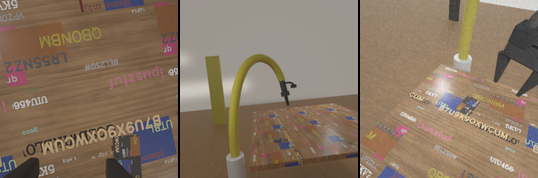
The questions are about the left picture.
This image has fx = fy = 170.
Could you work out how far sideways the hand must move to line up with the card?
Answer:
Just about 0.09 m to the right.
How far ahead of your fingertips is the card, counting only the way the gripper faces?
Answer:
About 0.19 m, forward only.
